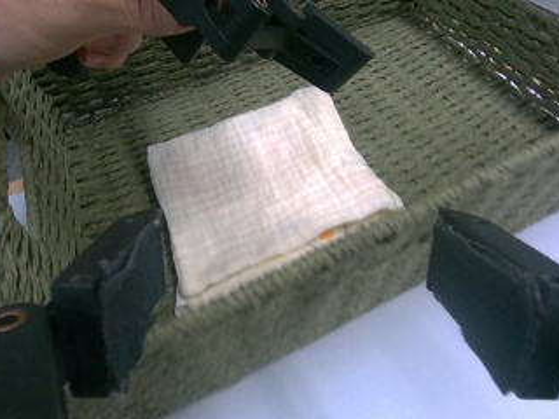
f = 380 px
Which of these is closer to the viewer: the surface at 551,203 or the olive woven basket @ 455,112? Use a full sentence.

When the surface at 551,203 and the olive woven basket @ 455,112 are compared by distance to the camera, the closer is the surface at 551,203.

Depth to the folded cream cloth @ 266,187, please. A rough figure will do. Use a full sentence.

The estimated depth of the folded cream cloth @ 266,187 from the camera is 26 centimetres.

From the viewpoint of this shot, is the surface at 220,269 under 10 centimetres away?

No

